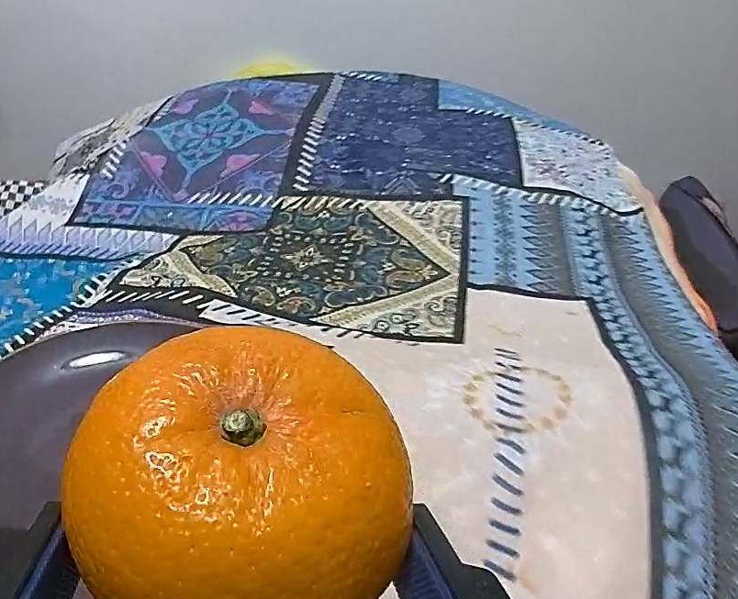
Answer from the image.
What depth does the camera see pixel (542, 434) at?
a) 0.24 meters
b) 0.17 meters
a
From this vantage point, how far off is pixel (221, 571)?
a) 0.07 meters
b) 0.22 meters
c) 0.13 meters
a
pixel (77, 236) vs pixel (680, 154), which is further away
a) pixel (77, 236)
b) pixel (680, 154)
b
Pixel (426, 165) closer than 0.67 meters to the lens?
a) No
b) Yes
b
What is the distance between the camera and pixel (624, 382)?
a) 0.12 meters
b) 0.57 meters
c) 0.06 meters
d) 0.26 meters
d
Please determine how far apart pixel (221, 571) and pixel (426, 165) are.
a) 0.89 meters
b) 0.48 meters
b
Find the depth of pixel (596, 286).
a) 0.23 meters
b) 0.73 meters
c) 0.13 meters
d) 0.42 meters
d
